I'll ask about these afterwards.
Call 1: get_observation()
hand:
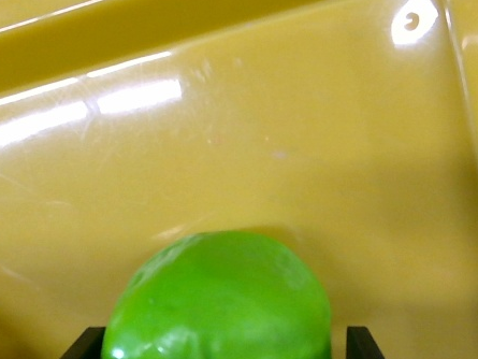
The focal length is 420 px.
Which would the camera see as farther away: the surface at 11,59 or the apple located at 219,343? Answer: surface at 11,59
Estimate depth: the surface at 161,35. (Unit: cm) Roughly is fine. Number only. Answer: 16
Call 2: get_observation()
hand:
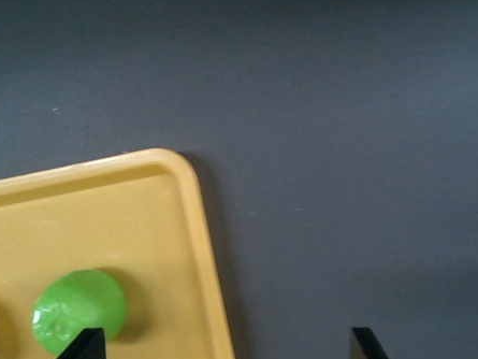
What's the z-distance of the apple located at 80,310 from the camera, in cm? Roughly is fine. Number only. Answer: 35
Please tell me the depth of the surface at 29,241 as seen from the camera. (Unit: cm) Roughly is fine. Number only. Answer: 41
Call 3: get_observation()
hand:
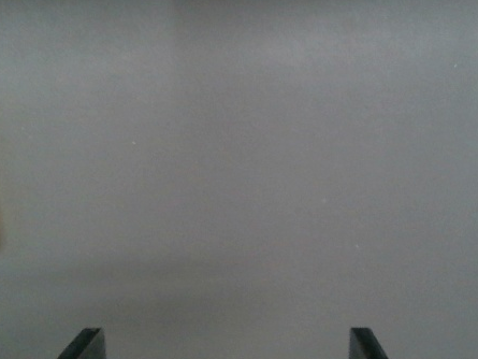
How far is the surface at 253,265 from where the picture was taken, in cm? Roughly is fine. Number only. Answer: 63
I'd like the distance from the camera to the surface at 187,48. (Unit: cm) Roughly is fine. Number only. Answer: 60
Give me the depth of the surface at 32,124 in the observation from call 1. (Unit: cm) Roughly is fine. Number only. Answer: 18
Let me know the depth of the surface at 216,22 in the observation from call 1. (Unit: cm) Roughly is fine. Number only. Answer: 16
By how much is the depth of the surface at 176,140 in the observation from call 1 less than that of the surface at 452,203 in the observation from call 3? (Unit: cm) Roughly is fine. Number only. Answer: 44
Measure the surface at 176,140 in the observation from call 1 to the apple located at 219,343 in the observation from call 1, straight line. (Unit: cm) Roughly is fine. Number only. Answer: 9
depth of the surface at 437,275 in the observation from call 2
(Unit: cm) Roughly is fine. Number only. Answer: 38
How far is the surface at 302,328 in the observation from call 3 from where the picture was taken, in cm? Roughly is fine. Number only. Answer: 65
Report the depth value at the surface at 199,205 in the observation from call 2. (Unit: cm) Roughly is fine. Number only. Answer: 36
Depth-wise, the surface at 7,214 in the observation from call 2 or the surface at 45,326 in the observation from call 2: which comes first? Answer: surface at 45,326 in the observation from call 2
